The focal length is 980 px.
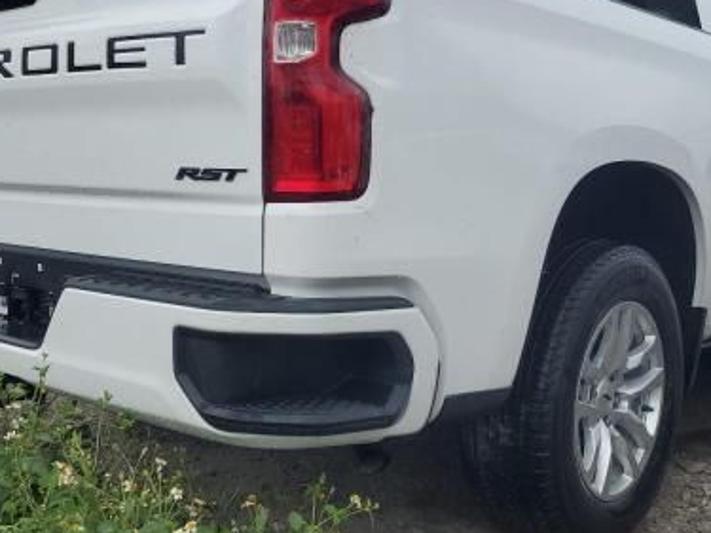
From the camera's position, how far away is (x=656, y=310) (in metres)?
2.86

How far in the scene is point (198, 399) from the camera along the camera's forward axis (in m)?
1.99

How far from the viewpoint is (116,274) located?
7.47 feet

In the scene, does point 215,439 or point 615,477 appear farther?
point 615,477

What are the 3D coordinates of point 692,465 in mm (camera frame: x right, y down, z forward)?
(1249, 735, 3630)

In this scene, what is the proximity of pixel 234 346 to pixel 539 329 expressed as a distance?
914 mm

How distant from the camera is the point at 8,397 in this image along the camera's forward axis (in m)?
2.47

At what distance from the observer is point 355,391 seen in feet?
6.78

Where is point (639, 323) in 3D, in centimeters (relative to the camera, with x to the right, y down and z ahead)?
(84, 17, 287)

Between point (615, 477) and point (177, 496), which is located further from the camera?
point (615, 477)

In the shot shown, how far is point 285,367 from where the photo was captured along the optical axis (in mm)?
2037

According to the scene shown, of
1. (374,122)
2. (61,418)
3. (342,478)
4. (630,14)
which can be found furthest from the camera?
(342,478)

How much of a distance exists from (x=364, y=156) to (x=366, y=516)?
4.98 feet

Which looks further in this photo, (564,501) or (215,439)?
(564,501)

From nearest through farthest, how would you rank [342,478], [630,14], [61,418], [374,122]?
[374,122]
[61,418]
[630,14]
[342,478]

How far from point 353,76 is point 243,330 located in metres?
0.54

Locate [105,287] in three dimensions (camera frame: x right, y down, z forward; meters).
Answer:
(-0.55, 0.04, 2.17)

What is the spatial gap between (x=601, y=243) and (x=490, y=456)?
0.68 meters

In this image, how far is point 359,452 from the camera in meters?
2.37

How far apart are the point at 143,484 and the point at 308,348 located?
949 mm

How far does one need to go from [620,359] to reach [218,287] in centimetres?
132

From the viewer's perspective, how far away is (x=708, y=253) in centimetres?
309

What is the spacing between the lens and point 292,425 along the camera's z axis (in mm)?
1943
